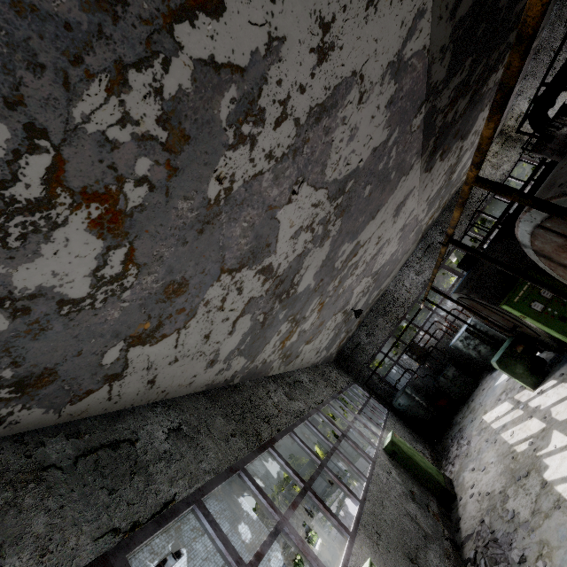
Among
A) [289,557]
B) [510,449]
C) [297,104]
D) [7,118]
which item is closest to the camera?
[7,118]

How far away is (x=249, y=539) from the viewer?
31.1 m

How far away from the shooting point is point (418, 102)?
6.91 metres

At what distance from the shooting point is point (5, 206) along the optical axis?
2311 mm

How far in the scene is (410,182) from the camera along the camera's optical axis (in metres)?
9.99

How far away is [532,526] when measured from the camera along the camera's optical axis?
5.92 m

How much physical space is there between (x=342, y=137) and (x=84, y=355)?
18.0 feet

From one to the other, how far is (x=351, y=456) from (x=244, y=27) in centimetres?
5544

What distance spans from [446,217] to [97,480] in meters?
20.5

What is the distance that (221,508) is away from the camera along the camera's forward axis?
32.2 m

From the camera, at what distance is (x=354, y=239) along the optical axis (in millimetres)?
8938

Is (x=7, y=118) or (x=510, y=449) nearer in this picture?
(x=7, y=118)

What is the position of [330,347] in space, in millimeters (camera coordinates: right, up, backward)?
(2637, -3574, -15773)

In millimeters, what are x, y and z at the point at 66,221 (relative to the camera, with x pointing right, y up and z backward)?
(-2062, 592, -2688)

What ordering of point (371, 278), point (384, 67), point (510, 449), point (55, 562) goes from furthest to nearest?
point (371, 278) → point (510, 449) → point (384, 67) → point (55, 562)

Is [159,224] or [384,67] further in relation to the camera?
[384,67]

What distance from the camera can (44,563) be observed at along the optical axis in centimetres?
274

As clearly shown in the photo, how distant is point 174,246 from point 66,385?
7.62ft

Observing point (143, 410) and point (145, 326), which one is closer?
point (145, 326)

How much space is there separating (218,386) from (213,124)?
244 inches

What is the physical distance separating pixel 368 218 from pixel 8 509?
9.10 metres

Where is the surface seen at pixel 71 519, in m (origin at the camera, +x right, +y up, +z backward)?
(-2.36, -2.63, -3.16)

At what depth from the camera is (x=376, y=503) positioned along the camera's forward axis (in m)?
7.11
